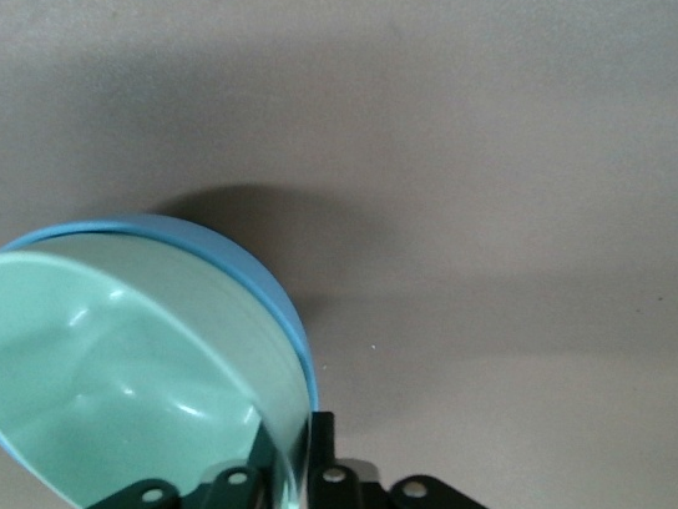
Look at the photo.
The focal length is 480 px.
**Question:** Tell me whether the green bowl at (116,361) is closer to the camera than the blue bowl at (244,273). (yes/no)
**Answer:** no

**Question:** the depth at the spot at (237,122)?
**Answer:** The distance from the camera to the spot at (237,122) is 17.9cm.

**Question:** Compare the spot at (145,266) with the spot at (161,337): which one is closer to the camera?
**Answer:** Depth-wise, of the spot at (145,266) and the spot at (161,337), the nearer is the spot at (145,266).

**Question:** Which object lies further away from the lens, the spot at (45,198) or the spot at (383,450)?
**Answer:** Comparing how far the spot at (45,198) and the spot at (383,450) are from the camera, the farther is the spot at (383,450).

**Question:** Distance from the blue bowl at (244,273) to the green bowl at (116,361)?
**Answer:** distance from the green bowl at (116,361) to the blue bowl at (244,273) is roughly 8.1cm

**Question:** Checking: how far is the spot at (446,391) from my camera right now?
**Answer:** The spot at (446,391) sits 22.4cm from the camera.

**Question:** What's the z-distance of the spot at (165,110) from the camera?
**Answer:** The scene depth at the spot at (165,110) is 18.0cm.

